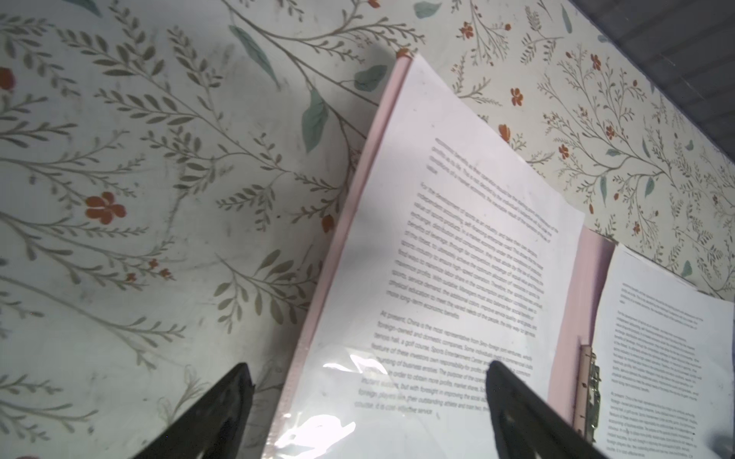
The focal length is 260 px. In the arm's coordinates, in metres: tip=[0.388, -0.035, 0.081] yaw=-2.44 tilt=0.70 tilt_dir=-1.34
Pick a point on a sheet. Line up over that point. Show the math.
Sheet: pixel (662, 345)
Going straight down, the gripper lands at: (332, 343)
Offset right in the picture ≈ 0.362 m
Offset up in the picture ≈ -0.038 m
Picture right, in the arm's axes = (cos(yaw), sin(yaw)) = (cos(-2.44), sin(-2.44)) = (-0.764, -0.645)
Picture up, in the arm's axes = (-sin(yaw), cos(yaw)) = (0.645, -0.764)
Move = offset right · picture right + offset up · picture up = 0.362 · (-0.764, -0.645) + (-0.038) · (0.645, -0.764) = (-0.301, -0.204) m
New position = tip + move = (0.388, -0.035) + (-0.301, -0.204) = (0.087, -0.239) m
Distance to move = √((-0.301)² + (-0.204)²) = 0.364 m
Already lined up (within 0.02 m)? 0.364 ≥ 0.02, so no
